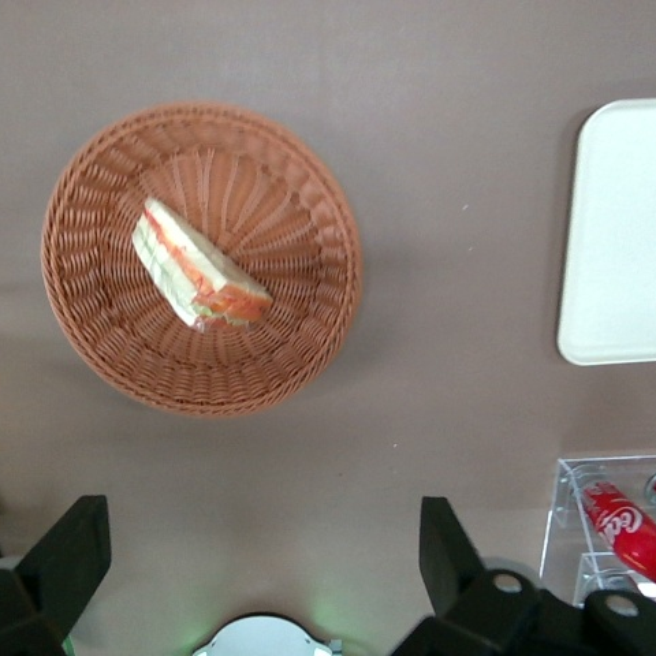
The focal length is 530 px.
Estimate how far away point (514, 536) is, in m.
0.66
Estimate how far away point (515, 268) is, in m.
0.55
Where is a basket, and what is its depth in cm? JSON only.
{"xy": [264, 205], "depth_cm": 51.0}
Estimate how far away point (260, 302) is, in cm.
48.9
